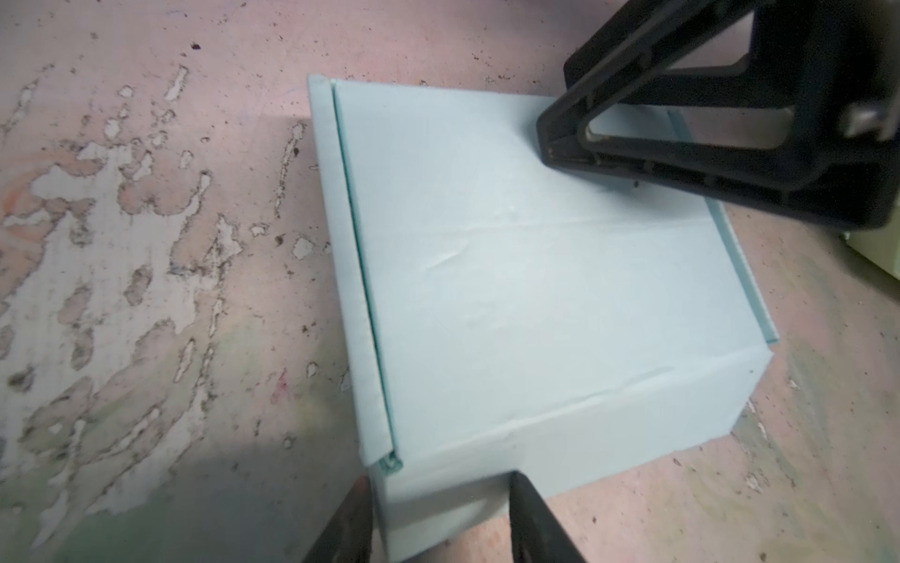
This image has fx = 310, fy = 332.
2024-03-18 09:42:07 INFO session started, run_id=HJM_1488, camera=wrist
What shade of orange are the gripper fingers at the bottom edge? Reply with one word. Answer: Black
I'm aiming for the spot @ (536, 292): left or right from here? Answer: right
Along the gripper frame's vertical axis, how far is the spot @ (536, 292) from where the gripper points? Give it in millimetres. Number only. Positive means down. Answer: -48
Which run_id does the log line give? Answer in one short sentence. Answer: The run_id in the log line is HJM_1488.
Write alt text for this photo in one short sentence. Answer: A pale blue box sits on a worn, peeling surface among black gripper parts.
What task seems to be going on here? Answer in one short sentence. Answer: A gripper seems to be closing or handling a small box on a worn surface.
